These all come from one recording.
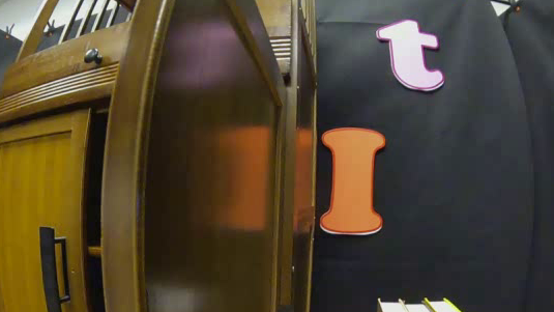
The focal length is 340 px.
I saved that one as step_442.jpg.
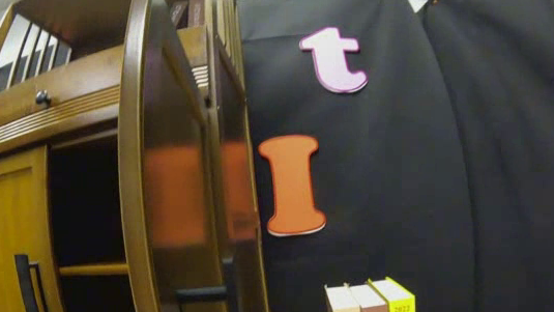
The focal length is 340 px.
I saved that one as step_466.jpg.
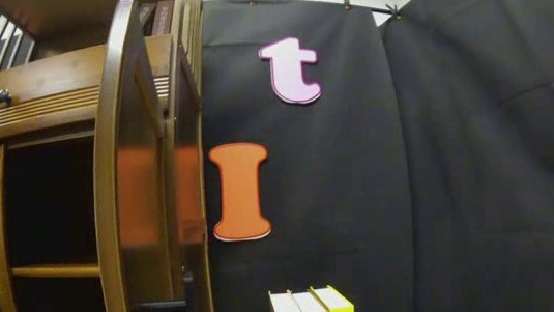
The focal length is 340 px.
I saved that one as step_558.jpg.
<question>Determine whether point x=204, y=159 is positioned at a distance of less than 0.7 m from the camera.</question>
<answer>No</answer>
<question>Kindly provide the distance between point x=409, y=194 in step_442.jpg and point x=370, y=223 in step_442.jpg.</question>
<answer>About 0.143 m</answer>
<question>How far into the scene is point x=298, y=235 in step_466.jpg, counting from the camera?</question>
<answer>About 0.950 m</answer>
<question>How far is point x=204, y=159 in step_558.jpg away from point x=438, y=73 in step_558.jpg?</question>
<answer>About 0.818 m</answer>
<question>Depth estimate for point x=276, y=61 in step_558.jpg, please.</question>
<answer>About 1.119 m</answer>
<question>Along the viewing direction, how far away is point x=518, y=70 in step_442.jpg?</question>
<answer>About 0.865 m</answer>
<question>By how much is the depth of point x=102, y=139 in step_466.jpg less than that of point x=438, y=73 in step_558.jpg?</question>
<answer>0.491 m</answer>
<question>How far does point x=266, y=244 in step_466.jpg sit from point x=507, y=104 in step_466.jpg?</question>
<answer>About 0.871 m</answer>
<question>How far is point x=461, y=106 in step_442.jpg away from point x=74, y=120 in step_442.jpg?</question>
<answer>About 0.969 m</answer>
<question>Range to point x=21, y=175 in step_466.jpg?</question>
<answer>About 0.446 m</answer>
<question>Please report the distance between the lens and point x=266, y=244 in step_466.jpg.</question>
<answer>About 0.949 m</answer>
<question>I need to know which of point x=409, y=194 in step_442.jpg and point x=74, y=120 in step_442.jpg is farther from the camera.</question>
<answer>Point x=409, y=194 in step_442.jpg</answer>
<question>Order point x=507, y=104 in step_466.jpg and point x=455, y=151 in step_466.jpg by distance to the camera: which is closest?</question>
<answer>Point x=507, y=104 in step_466.jpg</answer>
